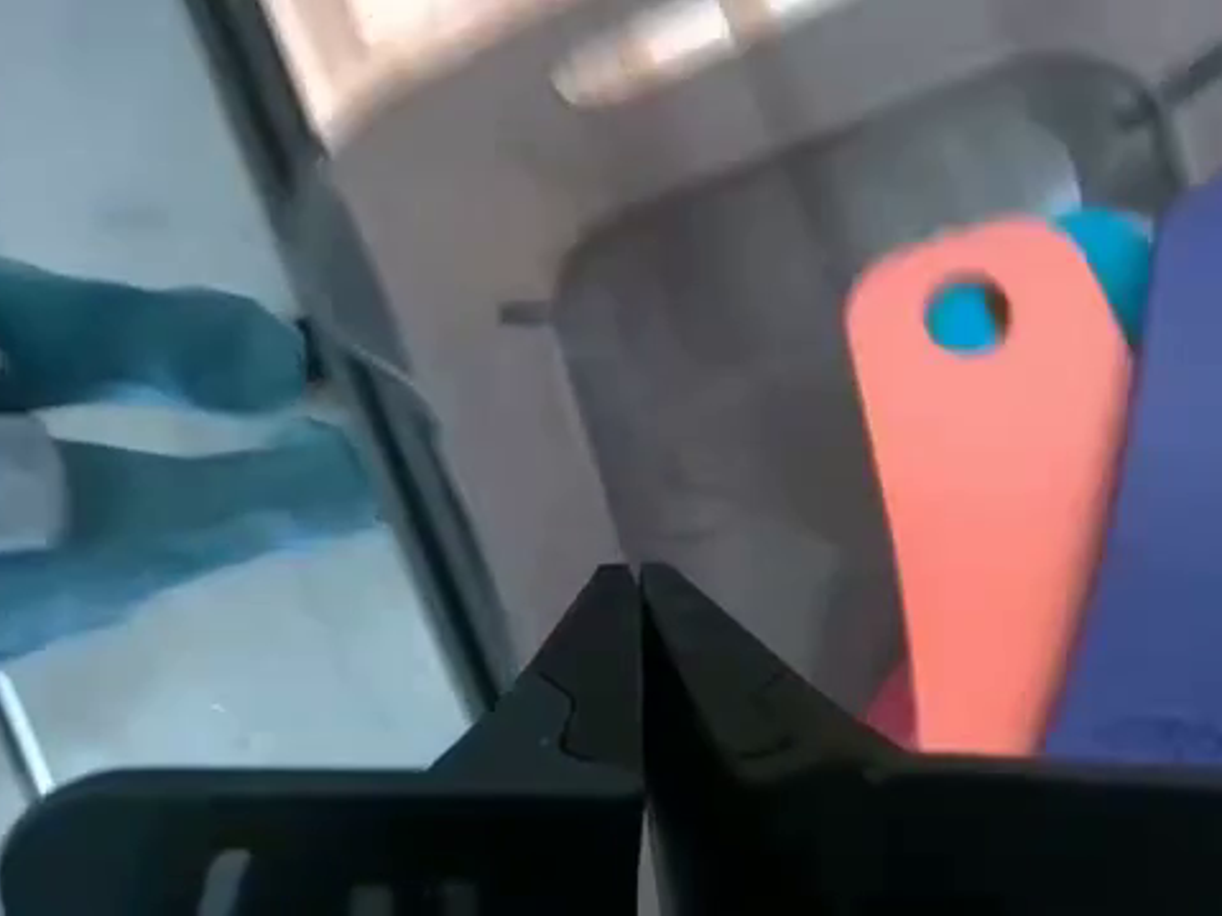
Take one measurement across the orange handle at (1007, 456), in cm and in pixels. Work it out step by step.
Physical span: about 6.2 cm
Edges: (969, 226), (1050, 715)
Span in pixels = sqrt((1050 - 969)^2 + (715 - 226)^2) = 496 px
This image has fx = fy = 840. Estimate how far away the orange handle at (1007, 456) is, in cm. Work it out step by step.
Depth = focal length * physical span / span in pixels = 840 * 6.2 / 496 = 10.5 cm
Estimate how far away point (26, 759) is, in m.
1.428
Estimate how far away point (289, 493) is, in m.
0.907
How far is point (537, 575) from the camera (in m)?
0.204
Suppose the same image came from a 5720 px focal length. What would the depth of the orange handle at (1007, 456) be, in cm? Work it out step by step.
Depth = focal length * physical span / span in pixels = 5720 * 6.2 / 496 = 71.5 cm
